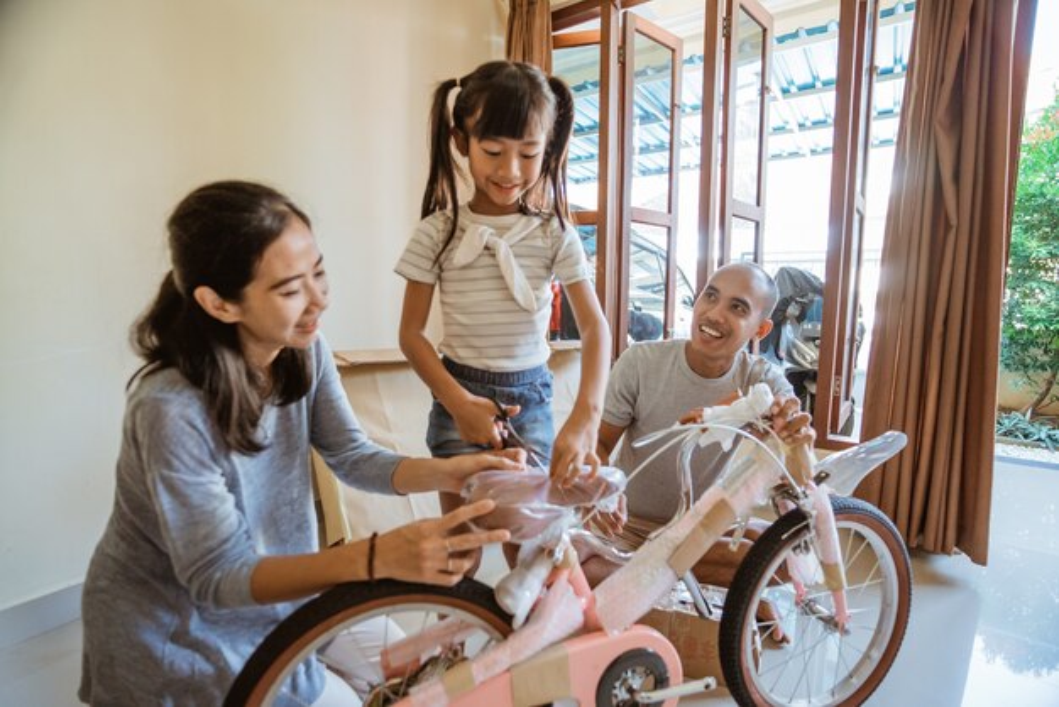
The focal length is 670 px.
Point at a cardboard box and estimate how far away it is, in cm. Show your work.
Location: (689, 638)
Endpoints: (662, 608), (723, 684)
Apparent size = √((723 - 662)² + (684 - 608)²) = 97 px
Real size ≈ 17.8 cm
Distance from the camera = focal length · real size / apparent size = 670 · 17.8 / 97 = 122.9 cm
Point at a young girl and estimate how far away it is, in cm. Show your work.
Location: (501, 271)
Endpoints: (457, 501), (494, 61)
Apparent size = √((494 - 457)² + (501 - 61)²) = 442 px
Real size ≈ 70.2 cm
Distance from the camera = focal length · real size / apparent size = 670 · 70.2 / 442 = 106.4 cm
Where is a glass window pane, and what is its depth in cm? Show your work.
Location: (748, 109)
Endpoints: (746, 202), (750, 17)
Apparent size = √((750 - 746)² + (202 - 17)²) = 185 px
Real size ≈ 60.8 cm
Distance from the camera = focal length · real size / apparent size = 670 · 60.8 / 185 = 220.2 cm
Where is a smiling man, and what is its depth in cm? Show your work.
Location: (691, 391)
Endpoints: (586, 570), (765, 273)
Apparent size = √((765 - 586)² + (570 - 273)²) = 347 px
Real size ≈ 68.0 cm
Distance from the camera = focal length · real size / apparent size = 670 · 68.0 / 347 = 131.3 cm
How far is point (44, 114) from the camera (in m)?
1.34
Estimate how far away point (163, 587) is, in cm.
74.3
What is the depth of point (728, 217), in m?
2.10
